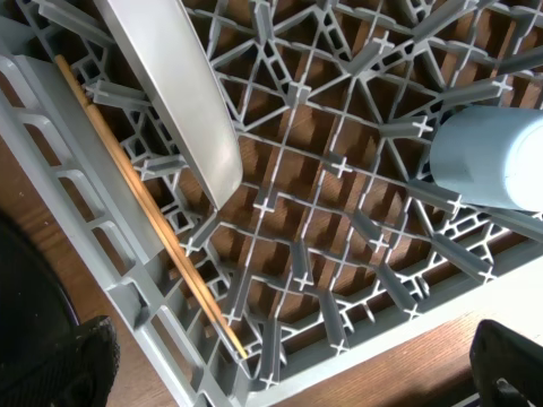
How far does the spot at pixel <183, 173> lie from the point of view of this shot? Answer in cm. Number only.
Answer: 31.4
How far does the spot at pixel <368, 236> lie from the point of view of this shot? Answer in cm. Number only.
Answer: 23.5
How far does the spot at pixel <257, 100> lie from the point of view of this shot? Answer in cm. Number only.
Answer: 29.9
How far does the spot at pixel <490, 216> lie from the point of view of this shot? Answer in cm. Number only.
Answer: 29.7
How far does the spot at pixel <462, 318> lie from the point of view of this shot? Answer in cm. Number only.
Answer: 33.1
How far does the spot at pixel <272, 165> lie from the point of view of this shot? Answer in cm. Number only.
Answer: 31.2
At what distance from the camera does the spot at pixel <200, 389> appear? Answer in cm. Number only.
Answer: 26.1
